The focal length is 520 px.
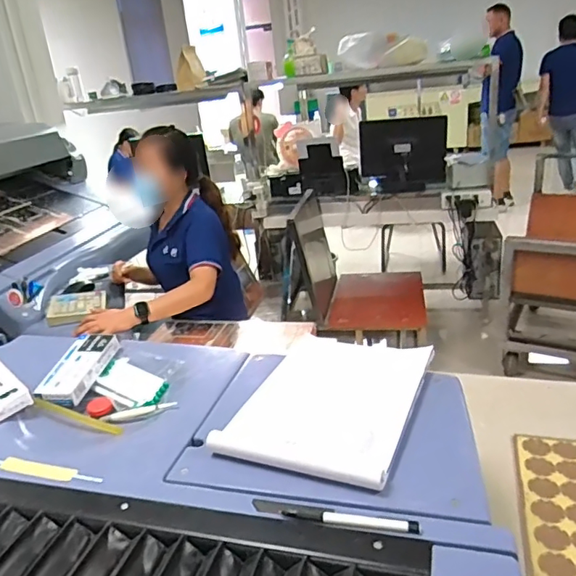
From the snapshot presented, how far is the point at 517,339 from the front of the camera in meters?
2.162

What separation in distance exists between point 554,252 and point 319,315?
0.959 m

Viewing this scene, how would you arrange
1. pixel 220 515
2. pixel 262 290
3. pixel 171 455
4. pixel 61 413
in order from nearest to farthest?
pixel 220 515 → pixel 171 455 → pixel 61 413 → pixel 262 290

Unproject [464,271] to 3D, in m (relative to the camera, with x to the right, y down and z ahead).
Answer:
(0.893, -0.082, 2.651)

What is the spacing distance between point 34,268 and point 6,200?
532 millimetres

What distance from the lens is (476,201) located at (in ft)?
8.055

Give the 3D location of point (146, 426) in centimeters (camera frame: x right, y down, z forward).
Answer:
(-19.5, 19.2, 72.7)

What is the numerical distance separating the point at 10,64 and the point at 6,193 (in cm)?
75.7

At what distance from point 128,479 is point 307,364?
0.952 ft

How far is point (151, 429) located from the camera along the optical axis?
2.343 ft

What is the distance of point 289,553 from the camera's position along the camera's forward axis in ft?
1.649

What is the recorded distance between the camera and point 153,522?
1.829ft

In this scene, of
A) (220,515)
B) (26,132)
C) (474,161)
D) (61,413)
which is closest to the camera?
(220,515)

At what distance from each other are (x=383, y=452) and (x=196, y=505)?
0.215 metres

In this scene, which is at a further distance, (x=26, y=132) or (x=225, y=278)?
(x=26, y=132)

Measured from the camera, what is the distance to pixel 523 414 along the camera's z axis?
1.014 metres

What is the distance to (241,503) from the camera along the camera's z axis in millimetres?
571

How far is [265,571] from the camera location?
50.1 centimetres

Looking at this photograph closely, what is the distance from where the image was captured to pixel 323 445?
24.70 inches

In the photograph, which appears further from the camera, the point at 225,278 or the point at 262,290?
the point at 262,290

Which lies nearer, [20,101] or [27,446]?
[27,446]

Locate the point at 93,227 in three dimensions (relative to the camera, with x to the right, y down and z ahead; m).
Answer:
(-0.783, -0.244, 2.117)

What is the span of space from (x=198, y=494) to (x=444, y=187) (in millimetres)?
2318
